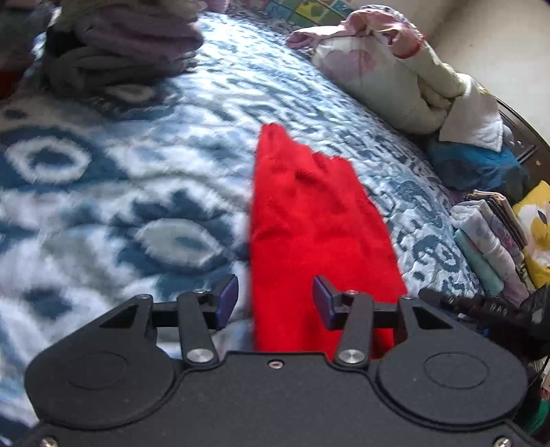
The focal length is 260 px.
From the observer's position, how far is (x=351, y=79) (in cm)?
80.2

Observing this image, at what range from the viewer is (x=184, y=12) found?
0.743 ft

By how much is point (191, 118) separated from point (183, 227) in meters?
0.154

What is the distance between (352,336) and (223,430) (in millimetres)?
47

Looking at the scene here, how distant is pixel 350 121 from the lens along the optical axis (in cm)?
56.5

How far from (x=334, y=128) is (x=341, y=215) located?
28.6 cm

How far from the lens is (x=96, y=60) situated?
0.621 feet

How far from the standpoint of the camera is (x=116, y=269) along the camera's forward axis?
0.135m

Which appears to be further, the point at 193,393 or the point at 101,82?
the point at 101,82

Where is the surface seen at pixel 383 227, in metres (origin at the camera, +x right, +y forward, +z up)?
(0.133, 0.299, -0.008)

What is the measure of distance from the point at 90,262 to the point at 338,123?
51.2cm

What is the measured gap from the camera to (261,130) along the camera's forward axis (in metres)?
0.316

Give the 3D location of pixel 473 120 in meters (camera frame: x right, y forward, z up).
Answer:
(0.801, 0.755, 0.409)

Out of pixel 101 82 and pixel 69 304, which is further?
pixel 101 82

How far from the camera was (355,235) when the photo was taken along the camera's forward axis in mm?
258

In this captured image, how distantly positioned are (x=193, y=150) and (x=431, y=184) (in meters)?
0.683

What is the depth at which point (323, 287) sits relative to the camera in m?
0.122

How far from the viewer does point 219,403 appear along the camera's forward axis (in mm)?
44

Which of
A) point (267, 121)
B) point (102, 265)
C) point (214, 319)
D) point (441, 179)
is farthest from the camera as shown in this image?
point (441, 179)

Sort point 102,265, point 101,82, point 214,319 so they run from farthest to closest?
point 101,82, point 102,265, point 214,319

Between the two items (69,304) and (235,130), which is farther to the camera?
(235,130)

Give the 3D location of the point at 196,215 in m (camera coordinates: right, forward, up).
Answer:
(-0.062, 0.194, 0.005)

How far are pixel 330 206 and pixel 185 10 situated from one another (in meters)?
0.305
